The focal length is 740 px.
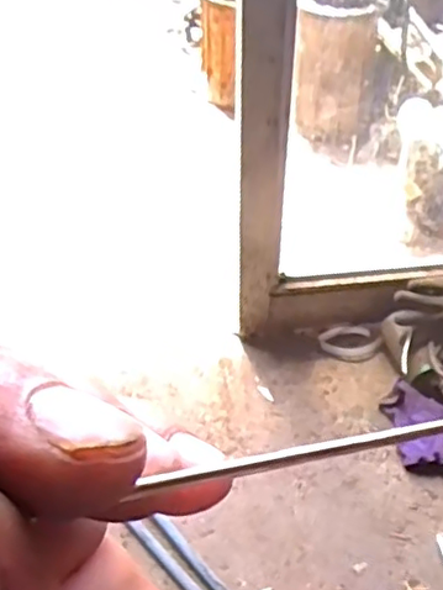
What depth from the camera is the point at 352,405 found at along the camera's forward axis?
1.086 m

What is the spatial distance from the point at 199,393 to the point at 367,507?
0.305 m

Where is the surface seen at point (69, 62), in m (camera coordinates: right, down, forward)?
(-0.349, -0.531, 1.831)

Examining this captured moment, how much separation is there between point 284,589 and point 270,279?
43.5cm

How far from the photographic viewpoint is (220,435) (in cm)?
105.8

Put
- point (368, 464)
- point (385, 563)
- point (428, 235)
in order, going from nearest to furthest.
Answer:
1. point (385, 563)
2. point (368, 464)
3. point (428, 235)

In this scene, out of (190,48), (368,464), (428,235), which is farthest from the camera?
(190,48)

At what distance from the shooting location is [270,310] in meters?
1.109

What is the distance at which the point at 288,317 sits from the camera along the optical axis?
3.700 feet

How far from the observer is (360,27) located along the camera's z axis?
0.881 m

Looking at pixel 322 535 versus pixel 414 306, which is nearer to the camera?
pixel 322 535

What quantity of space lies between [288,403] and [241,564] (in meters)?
0.258

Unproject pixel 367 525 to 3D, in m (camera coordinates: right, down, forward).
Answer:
(0.194, 0.306, 0.944)

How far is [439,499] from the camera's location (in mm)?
969

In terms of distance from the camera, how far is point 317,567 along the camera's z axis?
91.4cm

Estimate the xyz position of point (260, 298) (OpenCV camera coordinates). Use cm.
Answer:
(5.9, 0.7, 109.1)

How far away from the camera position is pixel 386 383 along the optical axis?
1.102m

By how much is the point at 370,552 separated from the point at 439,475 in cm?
16.2

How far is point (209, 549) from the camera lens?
0.937 meters

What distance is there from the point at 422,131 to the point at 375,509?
2.104ft

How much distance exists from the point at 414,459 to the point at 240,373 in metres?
0.293

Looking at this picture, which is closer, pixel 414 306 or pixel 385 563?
pixel 385 563

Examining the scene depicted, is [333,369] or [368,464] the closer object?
[368,464]
